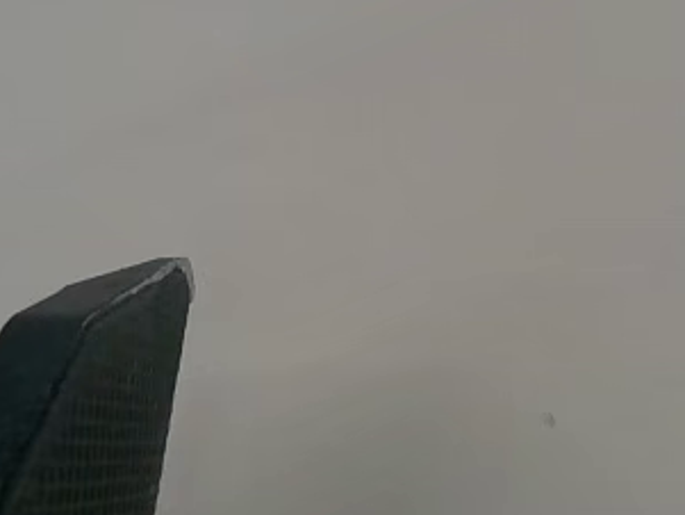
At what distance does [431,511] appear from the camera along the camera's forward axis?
10.8 cm

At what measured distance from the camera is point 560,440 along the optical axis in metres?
0.115

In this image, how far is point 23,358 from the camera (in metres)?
0.074

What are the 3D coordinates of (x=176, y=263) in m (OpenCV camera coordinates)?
(-0.017, 0.001, 0.098)

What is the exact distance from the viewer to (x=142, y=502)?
81 mm

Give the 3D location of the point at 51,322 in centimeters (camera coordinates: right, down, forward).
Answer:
(-2.4, 0.5, 7.8)

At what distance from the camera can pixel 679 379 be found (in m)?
0.115

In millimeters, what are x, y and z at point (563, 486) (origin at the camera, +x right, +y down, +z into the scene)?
(27, 28, 109)

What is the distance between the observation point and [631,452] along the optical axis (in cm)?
11.0

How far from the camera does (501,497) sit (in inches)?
4.31

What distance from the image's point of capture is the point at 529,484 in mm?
111

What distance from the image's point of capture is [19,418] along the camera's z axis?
0.223ft
